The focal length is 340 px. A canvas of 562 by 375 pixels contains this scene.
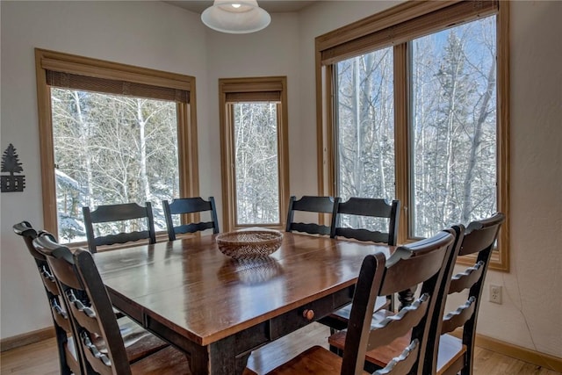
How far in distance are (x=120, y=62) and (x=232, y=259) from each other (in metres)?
2.22

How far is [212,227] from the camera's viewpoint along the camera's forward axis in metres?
2.51

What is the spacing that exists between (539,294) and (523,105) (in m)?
1.13

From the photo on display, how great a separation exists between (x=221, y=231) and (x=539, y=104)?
9.03ft

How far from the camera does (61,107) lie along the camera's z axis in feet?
8.96

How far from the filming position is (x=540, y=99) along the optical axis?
2008mm

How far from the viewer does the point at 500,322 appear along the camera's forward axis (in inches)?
86.4

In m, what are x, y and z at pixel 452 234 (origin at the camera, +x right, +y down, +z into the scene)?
(0.48, 0.13, 0.96)

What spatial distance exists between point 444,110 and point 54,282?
8.25 ft

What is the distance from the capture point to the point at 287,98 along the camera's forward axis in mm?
3406

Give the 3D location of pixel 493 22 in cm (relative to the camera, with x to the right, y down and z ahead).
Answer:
(135, -105, 219)

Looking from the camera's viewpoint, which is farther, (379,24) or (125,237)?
(379,24)

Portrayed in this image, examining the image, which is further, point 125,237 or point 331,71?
point 331,71

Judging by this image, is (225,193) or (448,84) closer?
(448,84)

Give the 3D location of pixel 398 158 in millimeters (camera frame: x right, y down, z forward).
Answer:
(929, -230, 2727)

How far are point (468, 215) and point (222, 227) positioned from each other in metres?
2.20

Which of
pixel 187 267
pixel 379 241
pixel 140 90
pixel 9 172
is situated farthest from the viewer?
pixel 140 90

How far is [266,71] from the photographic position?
11.1 feet

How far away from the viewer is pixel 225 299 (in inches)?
44.4

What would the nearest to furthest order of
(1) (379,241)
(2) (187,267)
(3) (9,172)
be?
(2) (187,267)
(1) (379,241)
(3) (9,172)

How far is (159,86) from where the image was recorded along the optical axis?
318 centimetres

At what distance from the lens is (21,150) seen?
246 cm

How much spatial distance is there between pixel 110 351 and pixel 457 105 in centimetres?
248
